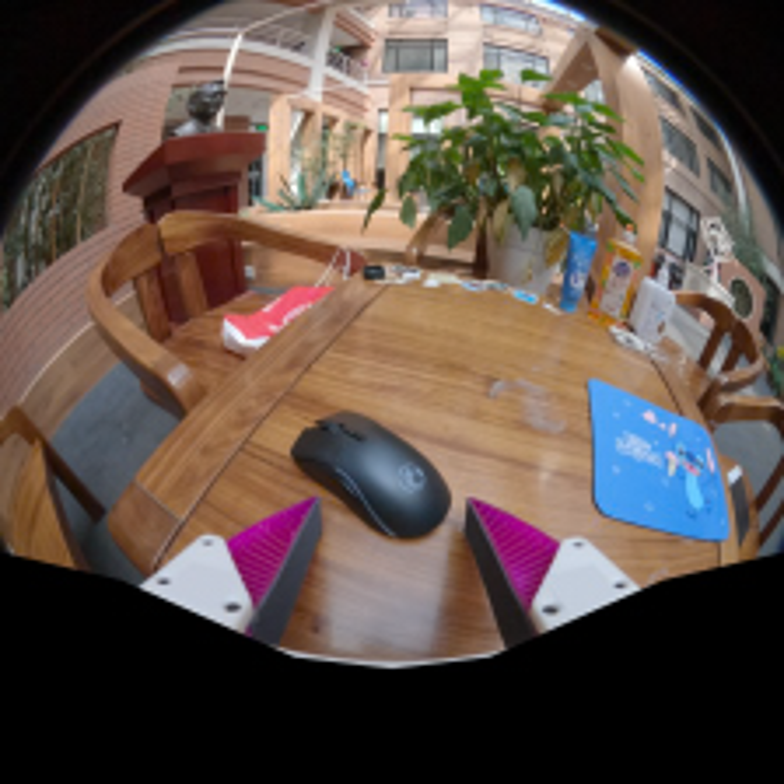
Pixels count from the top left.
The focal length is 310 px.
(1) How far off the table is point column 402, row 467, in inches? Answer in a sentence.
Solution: Its height is 1.3 in.
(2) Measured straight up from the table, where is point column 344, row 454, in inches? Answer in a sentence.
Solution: It's 1.3 in up.
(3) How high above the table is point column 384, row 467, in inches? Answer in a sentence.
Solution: Its height is 1.4 in.
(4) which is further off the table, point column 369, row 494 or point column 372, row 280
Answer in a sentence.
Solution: It's point column 369, row 494.
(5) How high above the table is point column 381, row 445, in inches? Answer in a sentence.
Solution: It's 1.5 in up.
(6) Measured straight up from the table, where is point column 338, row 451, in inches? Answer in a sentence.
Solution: Its height is 1.3 in.
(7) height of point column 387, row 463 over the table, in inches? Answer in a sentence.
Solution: Its height is 1.4 in.
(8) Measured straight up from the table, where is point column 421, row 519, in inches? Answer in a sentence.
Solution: Its height is 0.7 in.
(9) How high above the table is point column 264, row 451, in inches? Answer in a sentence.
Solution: It's 0.0 in up.
